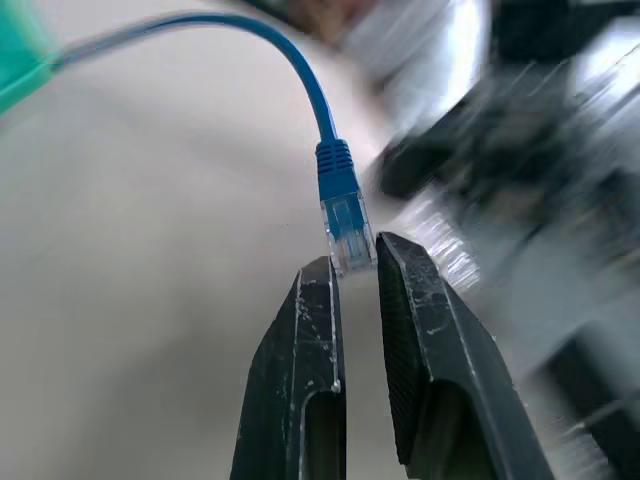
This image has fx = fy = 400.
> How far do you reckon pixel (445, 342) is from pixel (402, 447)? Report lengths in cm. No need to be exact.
about 2 cm
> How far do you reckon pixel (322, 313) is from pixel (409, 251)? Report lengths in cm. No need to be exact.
about 3 cm
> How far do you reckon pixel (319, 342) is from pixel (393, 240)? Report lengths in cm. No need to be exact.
about 4 cm
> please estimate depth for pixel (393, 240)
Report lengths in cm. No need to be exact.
about 9 cm
